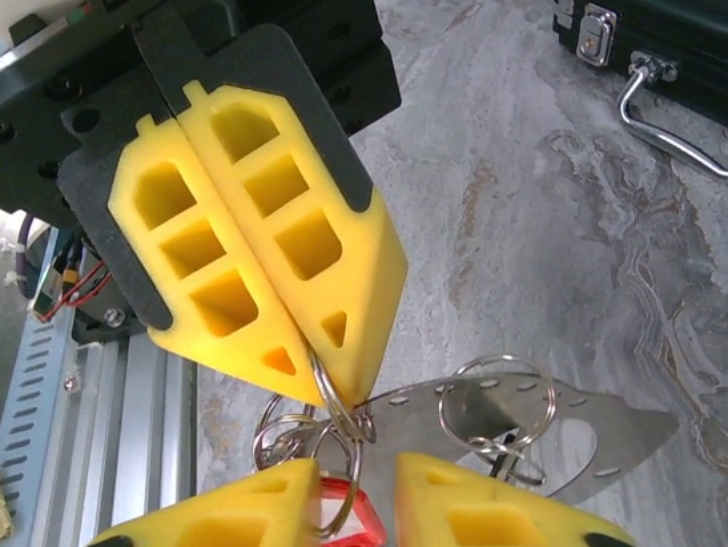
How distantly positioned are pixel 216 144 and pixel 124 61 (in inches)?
1.13

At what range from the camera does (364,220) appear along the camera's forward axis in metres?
0.095

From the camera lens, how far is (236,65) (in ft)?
0.316

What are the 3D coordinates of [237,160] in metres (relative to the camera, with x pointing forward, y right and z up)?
(0.099, -0.024, 0.022)

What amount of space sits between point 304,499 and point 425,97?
0.403 m

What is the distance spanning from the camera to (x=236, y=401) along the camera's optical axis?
0.305 metres

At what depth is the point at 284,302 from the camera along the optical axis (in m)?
0.096

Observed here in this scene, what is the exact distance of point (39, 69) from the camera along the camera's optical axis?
100mm

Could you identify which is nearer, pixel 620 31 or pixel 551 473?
pixel 551 473

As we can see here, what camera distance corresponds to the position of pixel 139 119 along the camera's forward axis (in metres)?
0.100

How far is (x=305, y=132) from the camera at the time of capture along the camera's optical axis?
95mm

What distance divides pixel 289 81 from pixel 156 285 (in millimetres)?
45

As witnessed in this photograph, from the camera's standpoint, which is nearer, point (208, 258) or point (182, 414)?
point (208, 258)

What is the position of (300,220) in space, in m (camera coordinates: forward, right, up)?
(0.095, -0.012, 0.010)

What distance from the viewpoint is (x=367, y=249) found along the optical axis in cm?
9.5

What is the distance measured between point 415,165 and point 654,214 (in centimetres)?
16.0

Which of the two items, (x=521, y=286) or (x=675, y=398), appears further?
(x=521, y=286)
